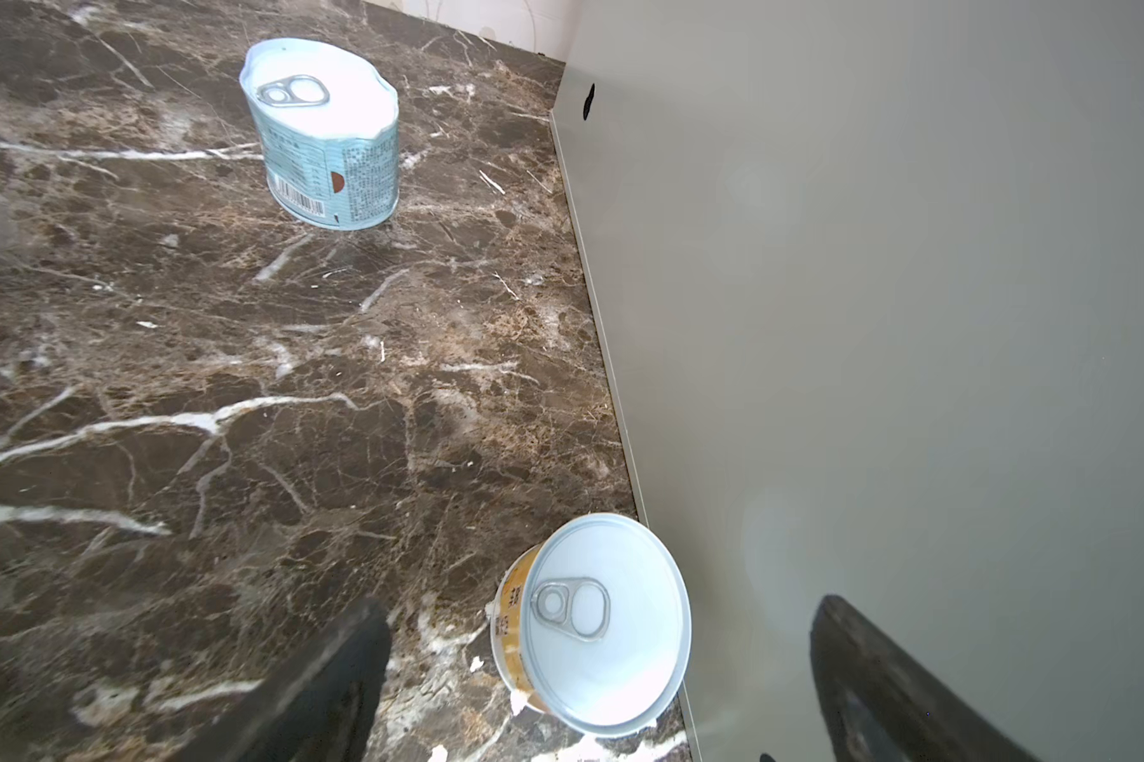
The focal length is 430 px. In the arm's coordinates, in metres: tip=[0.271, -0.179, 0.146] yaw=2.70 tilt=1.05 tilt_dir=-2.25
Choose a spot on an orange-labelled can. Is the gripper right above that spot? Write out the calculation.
Orange-labelled can: at (607, 627)
Going straight down, the gripper lands at: (479, 644)
Error right in the picture ≈ 0.040 m
Error up in the picture ≈ 0.004 m
Picture right, in the arm's axes = (cos(yaw), sin(yaw)) = (cos(2.70), sin(2.70)) = (-0.904, 0.427)
Picture up, in the arm's axes = (-sin(yaw), cos(yaw)) = (-0.427, -0.904)
Move = error right × picture right + error up × picture up = 0.040 × (-0.904, 0.427) + 0.004 × (-0.427, -0.904) = (-0.038, 0.013) m
Goal = tip + move = (0.271, -0.179) + (-0.038, 0.013) = (0.233, -0.166) m
Length of the move = √((-0.038)² + 0.013²) = 0.040 m
Lined up (within 0.02 m)? 0.040 ≥ 0.02, so no
